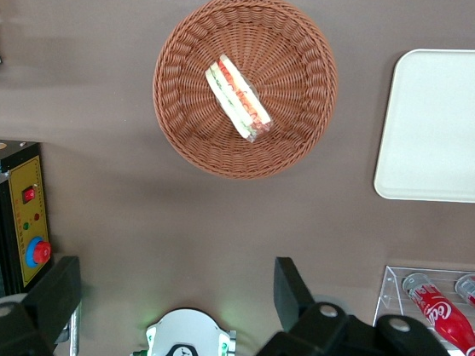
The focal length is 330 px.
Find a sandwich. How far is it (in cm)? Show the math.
Location: (238, 98)
Endpoints: (223, 108), (252, 88)
Span in the image = sqrt((252 - 223)^2 + (108 - 88)^2) = 35 px
Real span ≈ 5.2 cm
Depth = focal length * real span / span in the image = 330 * 5.2 / 35 = 49.0 cm
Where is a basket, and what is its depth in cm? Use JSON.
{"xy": [184, 117], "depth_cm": 59.2}
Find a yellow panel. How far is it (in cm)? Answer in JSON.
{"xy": [26, 220], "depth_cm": 61.6}
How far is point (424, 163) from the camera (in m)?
0.595
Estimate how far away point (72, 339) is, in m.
0.718
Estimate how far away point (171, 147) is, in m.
0.625
